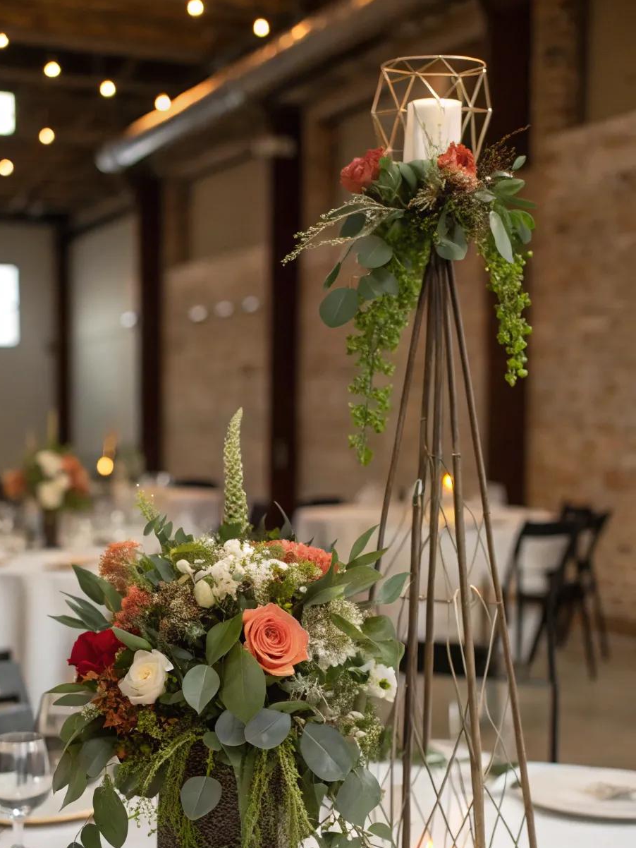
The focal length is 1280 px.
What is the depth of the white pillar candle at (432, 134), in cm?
139.4
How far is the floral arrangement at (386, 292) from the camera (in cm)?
136.9
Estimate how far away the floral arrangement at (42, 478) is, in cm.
571.5
